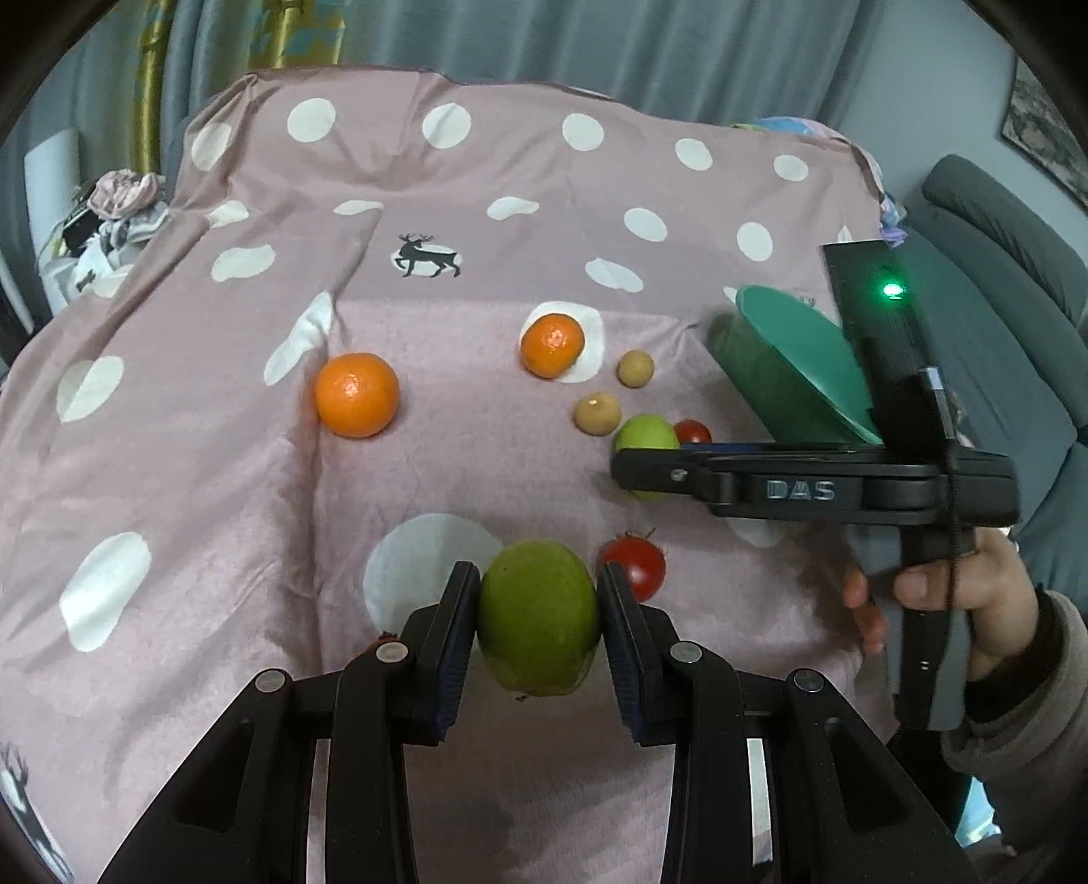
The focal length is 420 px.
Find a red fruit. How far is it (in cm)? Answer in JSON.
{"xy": [640, 559], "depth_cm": 17.7}
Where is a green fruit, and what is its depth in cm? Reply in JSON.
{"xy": [538, 627], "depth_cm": 9.6}
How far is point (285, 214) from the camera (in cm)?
36.2
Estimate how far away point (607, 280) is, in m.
0.404
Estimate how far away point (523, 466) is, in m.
0.228
